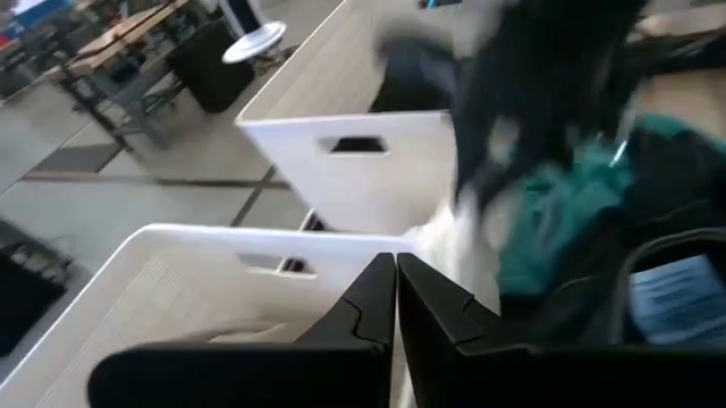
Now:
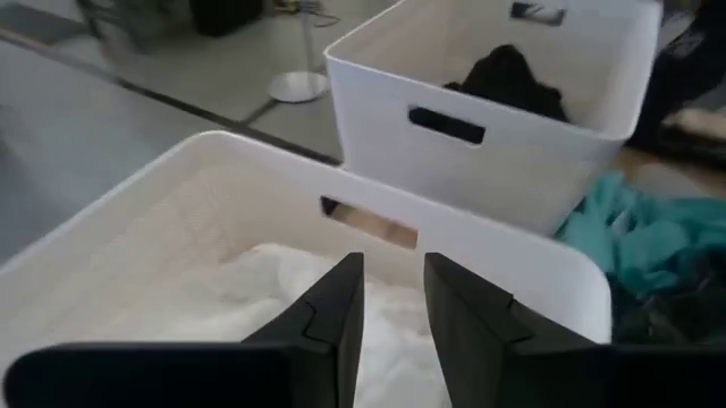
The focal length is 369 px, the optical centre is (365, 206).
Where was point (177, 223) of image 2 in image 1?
[141, 312]
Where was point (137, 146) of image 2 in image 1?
hidden
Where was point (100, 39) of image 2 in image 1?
[132, 150]
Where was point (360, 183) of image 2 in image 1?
[255, 234]
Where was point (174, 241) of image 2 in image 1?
[144, 328]
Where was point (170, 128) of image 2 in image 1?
[204, 207]
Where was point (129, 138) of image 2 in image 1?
hidden
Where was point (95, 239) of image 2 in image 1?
[65, 349]
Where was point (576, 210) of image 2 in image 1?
hidden
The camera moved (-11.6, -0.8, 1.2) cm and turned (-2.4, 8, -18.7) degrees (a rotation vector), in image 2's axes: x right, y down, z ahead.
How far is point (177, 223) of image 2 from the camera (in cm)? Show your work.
Match in image 1: (141, 312)
Lens distortion: small
Without the rotation = (141, 312) rotated by (2.4, -8, 18.7) degrees = (43, 213)
Parallax in x = 43 - 177 = -134 px
Pixels from centre = 43 - 365 = -322 px
Depth = (focal length × move right - pixels from centre × move ahead) / parallax = (369 × (-11.6) - (-322) × 1.2) / (-134) = (-4280.4 - (-386.4)) / (-134) = -3894 / (-134) = 29.1 cm
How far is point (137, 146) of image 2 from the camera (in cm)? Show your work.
Match in image 1: hidden, so can't triangulate
Estimated depth ≈ 200.3 cm
